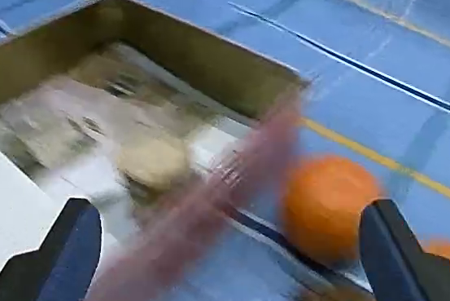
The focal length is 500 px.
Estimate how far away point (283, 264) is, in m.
0.205
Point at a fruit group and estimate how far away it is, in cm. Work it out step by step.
Pixel: (327, 191)
Endpoints: (305, 255), (347, 160)
Size in pixels = sqrt((347 - 305)^2 + (255 - 160)^2) = 104 px
Real size ≈ 4.4 cm
Distance = focal length * real size / size in pixels = 500 * 4.4 / 104 = 21.2 cm
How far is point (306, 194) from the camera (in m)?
0.201
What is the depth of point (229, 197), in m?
0.205
